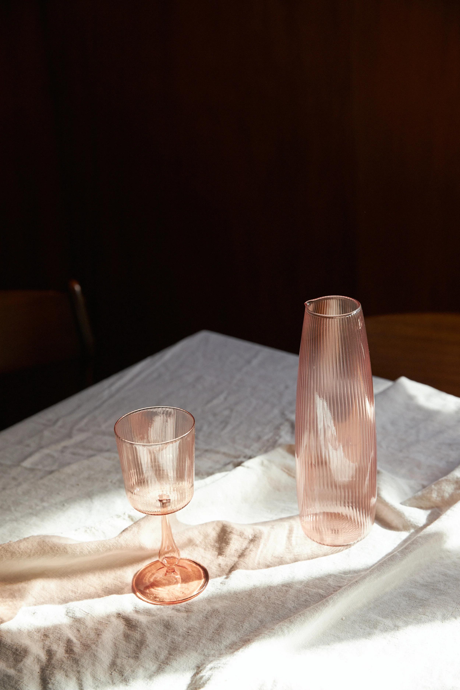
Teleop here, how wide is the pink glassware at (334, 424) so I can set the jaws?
Something like 3.2in.
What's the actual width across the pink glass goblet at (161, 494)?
2.6in, roughly.
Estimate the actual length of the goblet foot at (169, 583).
3.0in, roughly.
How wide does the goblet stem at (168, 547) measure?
I'd say 0.7in.
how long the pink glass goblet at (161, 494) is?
About 7.7in.
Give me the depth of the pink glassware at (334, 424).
It's about 41.5in away.
